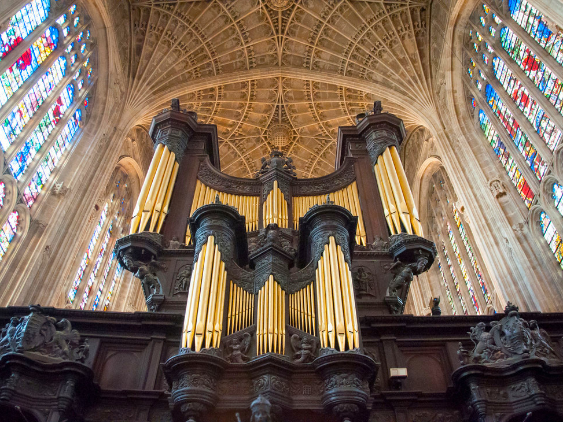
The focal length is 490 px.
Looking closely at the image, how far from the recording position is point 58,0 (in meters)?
17.2

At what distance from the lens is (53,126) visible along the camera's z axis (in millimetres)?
16845

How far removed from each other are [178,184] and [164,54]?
46.8 ft

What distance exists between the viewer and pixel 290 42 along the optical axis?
25089mm

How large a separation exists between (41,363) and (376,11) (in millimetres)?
21520

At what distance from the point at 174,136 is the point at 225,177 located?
192cm

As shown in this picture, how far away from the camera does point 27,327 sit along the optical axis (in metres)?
6.95

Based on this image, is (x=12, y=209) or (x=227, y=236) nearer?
(x=227, y=236)

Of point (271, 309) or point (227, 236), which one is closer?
point (271, 309)

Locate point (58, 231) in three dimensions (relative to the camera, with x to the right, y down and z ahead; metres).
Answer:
(-7.42, 0.68, 16.18)

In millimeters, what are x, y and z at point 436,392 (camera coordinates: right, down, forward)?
(2299, 2690, 7311)

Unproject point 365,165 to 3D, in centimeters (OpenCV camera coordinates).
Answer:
(209, -112, 1217)

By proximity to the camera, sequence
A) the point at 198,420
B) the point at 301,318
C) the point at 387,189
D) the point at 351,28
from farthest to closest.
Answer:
the point at 351,28
the point at 387,189
the point at 301,318
the point at 198,420

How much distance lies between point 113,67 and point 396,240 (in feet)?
53.8

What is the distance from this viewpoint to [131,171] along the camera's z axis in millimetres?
24477

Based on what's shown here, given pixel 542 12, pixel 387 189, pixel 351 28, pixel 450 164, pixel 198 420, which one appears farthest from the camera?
pixel 351 28

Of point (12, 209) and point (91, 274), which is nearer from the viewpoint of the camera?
point (12, 209)

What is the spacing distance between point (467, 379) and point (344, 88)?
2091 cm

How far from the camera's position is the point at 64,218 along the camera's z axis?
1654 cm

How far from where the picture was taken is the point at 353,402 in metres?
6.00

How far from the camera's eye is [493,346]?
719cm

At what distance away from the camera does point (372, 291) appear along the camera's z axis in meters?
8.87

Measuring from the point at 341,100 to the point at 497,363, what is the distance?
2072 centimetres
